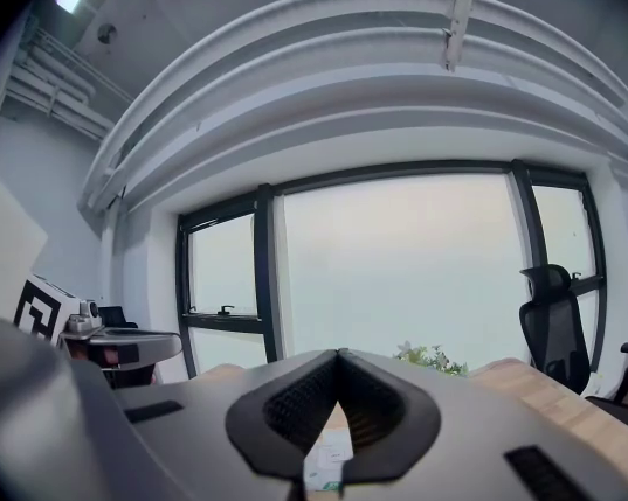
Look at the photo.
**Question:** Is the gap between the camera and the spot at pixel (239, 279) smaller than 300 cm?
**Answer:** Yep.

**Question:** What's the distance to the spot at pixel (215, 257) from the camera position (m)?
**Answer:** 1.310 m.

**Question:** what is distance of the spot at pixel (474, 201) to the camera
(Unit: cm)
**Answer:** 81.6 cm.

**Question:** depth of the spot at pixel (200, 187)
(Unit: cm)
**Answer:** 105.8 cm.

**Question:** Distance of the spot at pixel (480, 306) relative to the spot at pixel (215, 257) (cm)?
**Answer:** 182.1 cm.

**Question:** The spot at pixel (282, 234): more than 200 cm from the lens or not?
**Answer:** Nope.

